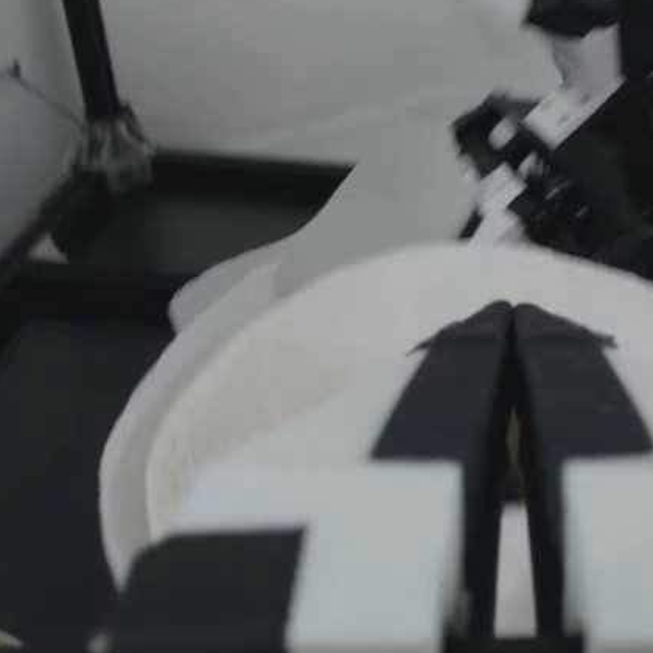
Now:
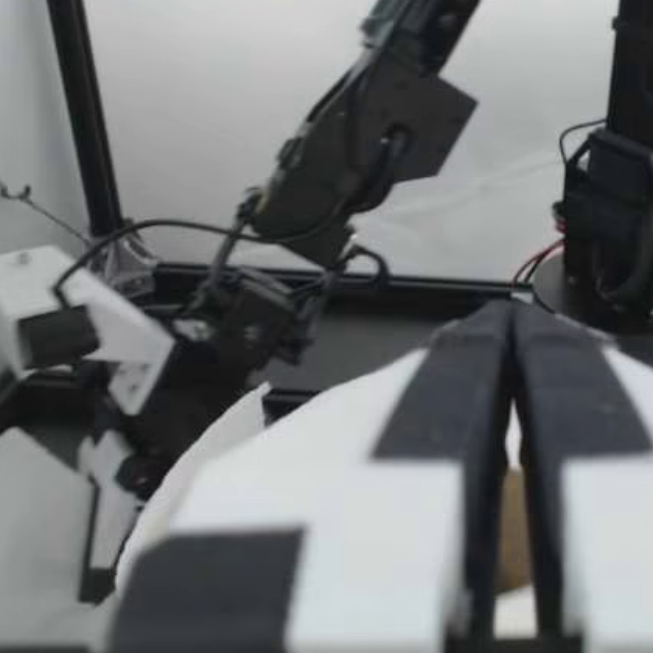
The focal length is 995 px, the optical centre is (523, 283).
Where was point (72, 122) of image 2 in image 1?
out of view
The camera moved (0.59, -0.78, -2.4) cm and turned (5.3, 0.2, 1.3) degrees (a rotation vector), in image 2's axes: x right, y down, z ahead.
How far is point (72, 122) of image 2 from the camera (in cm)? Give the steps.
In image 1: out of view, so can't triangulate
Depth by eye: about 67.0 cm
